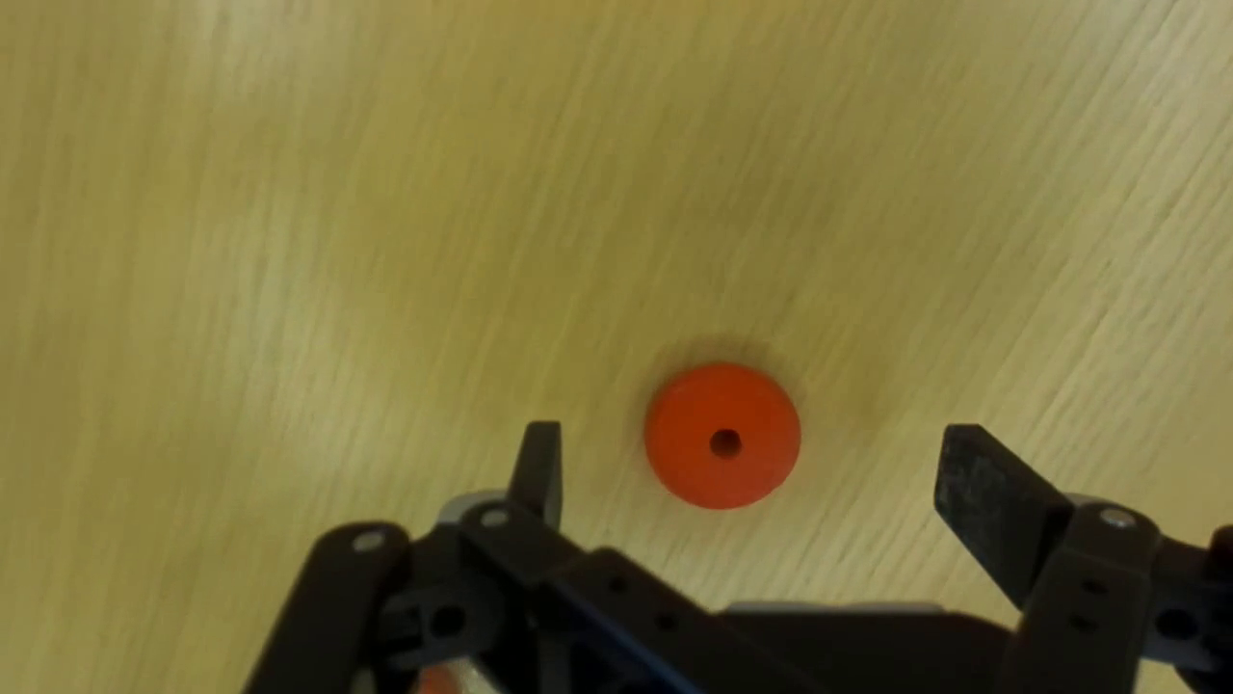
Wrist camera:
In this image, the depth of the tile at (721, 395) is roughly 0.17 m.
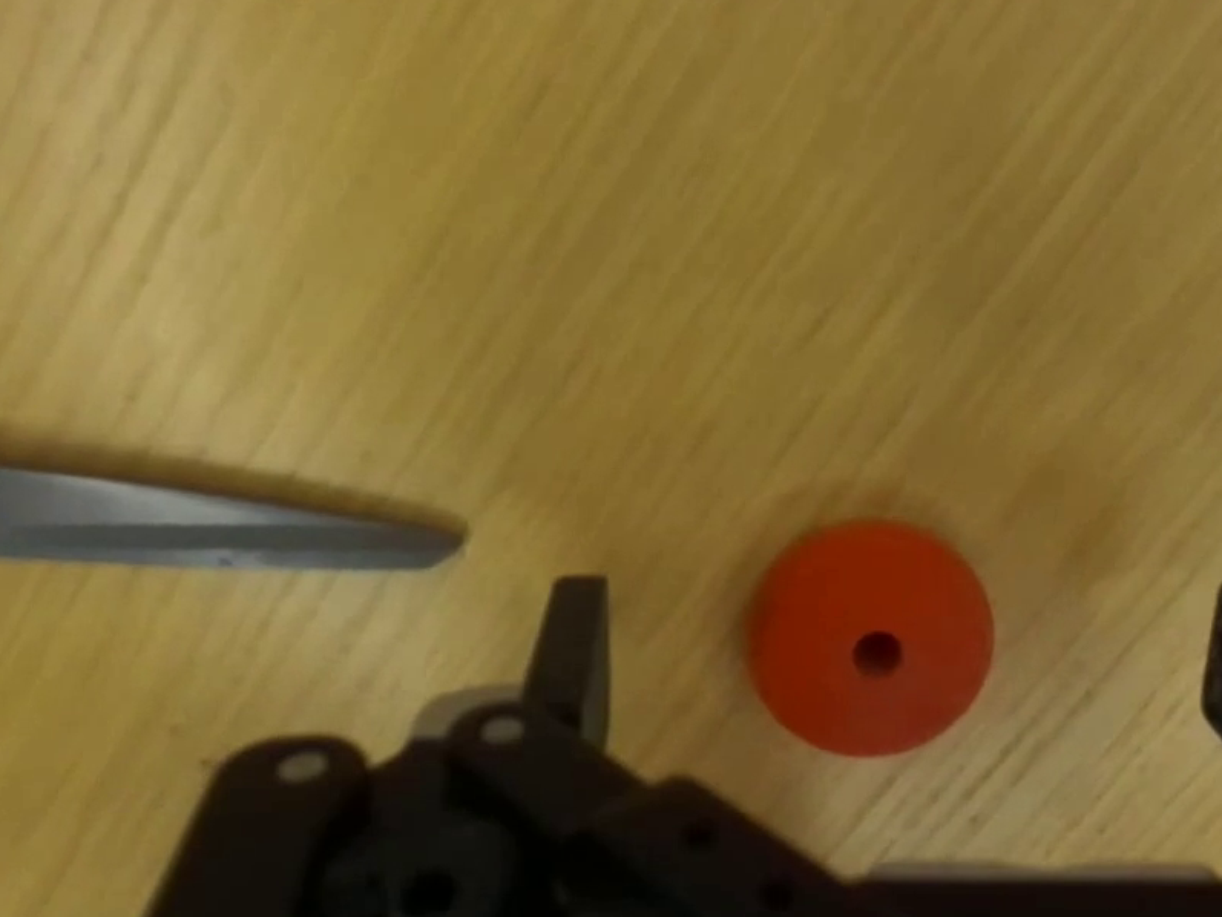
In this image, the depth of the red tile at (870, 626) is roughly 0.17 m.
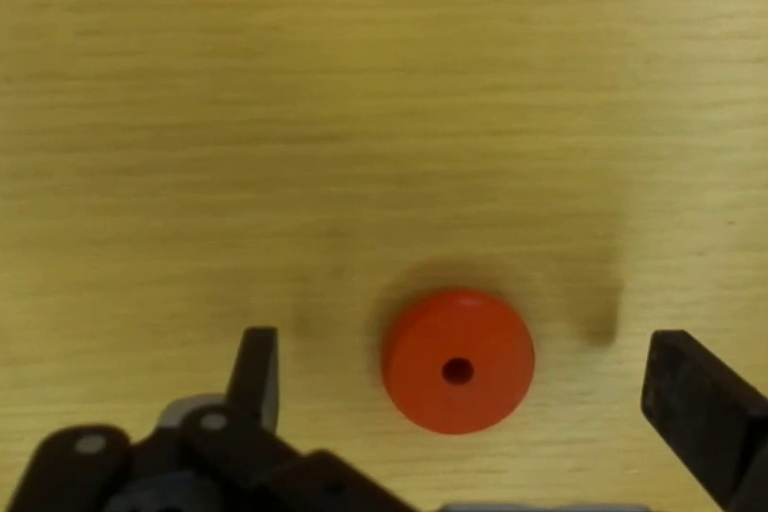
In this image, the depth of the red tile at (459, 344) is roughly 0.16 m.
